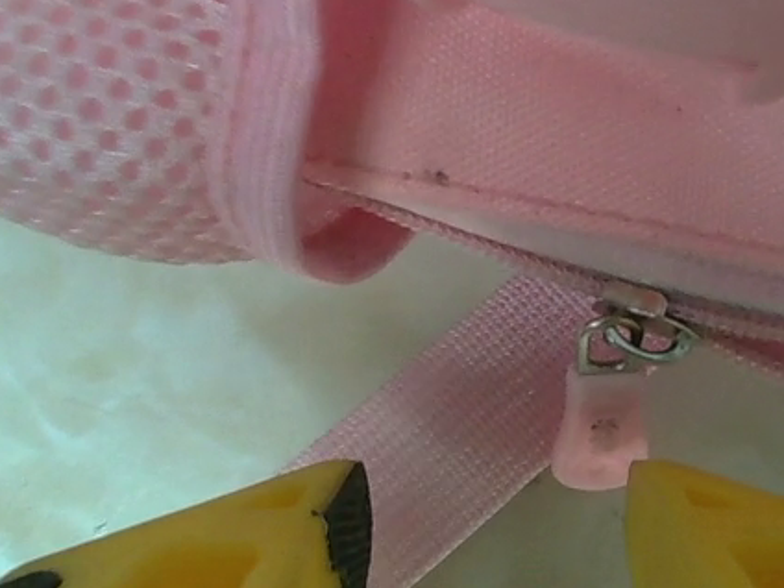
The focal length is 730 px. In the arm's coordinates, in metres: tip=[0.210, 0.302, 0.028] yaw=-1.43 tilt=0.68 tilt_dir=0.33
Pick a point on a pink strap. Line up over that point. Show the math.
Pink strap: pixel (437, 455)
Where the gripper would land: (514, 478)
Gap right in the image ~ -0.013 m
Gap up in the image ~ 0.004 m
Image right, in the arm's axes = (cos(yaw), sin(yaw)) = (cos(-1.43), sin(-1.43)) = (0.140, -0.990)
Image up, in the arm's axes = (-sin(yaw), cos(yaw)) = (0.990, 0.140)
Move = gap right * image right + gap up * image up = -0.013 * (0.140, -0.990) + 0.004 * (0.990, 0.140) = (0.002, 0.013) m
Target = tip + move = (0.210, 0.302) + (0.002, 0.013) = (0.212, 0.315) m
Length of the move = sqrt(0.002**2 + 0.013**2) = 0.013 m
Already lined up (within 0.02 m)? 0.013 < 0.02, so yes
